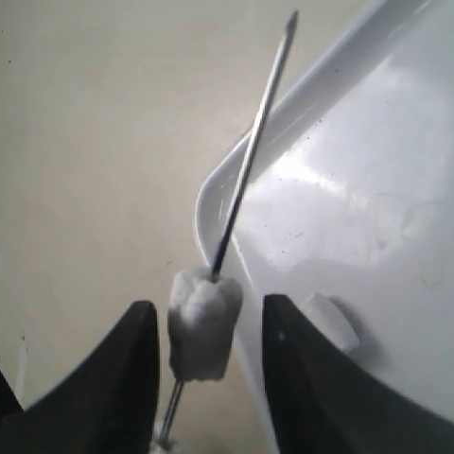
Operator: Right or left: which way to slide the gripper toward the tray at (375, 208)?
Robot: Right
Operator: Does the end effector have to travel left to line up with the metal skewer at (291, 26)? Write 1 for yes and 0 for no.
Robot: 0
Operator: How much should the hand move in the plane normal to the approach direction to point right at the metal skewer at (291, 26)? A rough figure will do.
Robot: Right 2 inches, up 3 inches
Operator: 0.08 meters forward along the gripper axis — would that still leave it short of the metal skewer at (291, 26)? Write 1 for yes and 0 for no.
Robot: 1
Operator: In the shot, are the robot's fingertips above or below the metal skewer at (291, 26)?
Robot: Below
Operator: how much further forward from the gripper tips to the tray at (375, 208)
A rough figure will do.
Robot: 3 inches
